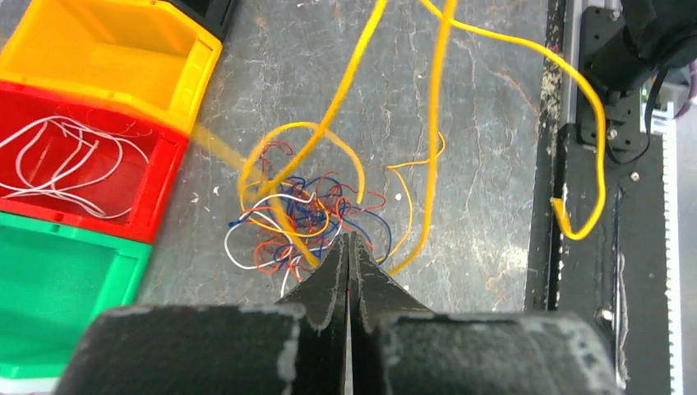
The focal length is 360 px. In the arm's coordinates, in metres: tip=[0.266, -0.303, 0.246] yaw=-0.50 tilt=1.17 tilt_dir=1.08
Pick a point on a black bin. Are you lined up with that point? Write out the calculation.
Black bin: at (211, 20)
Spot straight below the gripper: (359, 281)
Gap right in the picture ≈ -0.166 m
Gap up in the picture ≈ 0.291 m
Picture right, in the arm's axes = (cos(yaw), sin(yaw)) = (cos(-0.50), sin(-0.50)) = (0.878, -0.479)
Picture up, in the arm's axes = (-sin(yaw), cos(yaw)) = (0.479, 0.878)
Move = gap right * picture right + gap up * picture up = -0.166 * (0.878, -0.479) + 0.291 * (0.479, 0.878) = (-0.006, 0.335) m
Target = tip + move = (0.266, -0.303) + (-0.006, 0.335) = (0.260, 0.032) m
Length of the move = sqrt((-0.006)^2 + 0.335^2) = 0.335 m
Lined up (within 0.02 m)? 0.335 >= 0.02, so no
